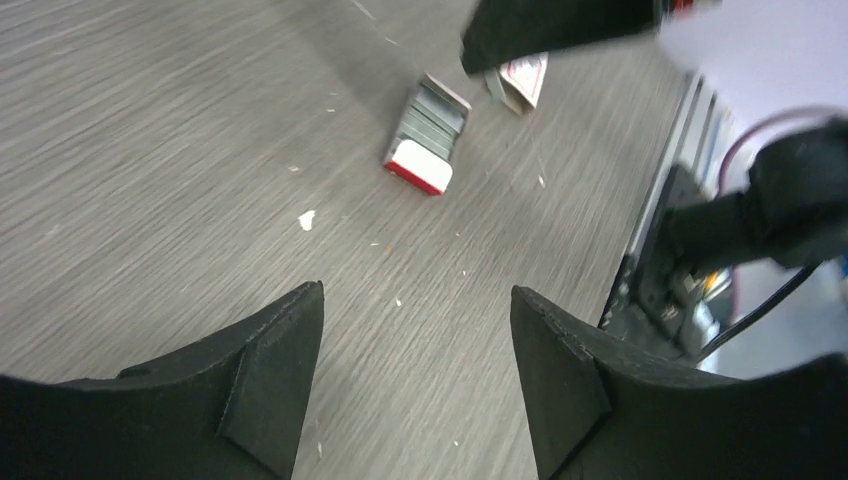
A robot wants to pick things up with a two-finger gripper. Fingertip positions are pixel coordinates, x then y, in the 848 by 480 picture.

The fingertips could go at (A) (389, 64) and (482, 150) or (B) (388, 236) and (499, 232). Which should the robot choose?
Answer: A

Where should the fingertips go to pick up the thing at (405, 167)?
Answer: [[370, 116], [477, 135]]

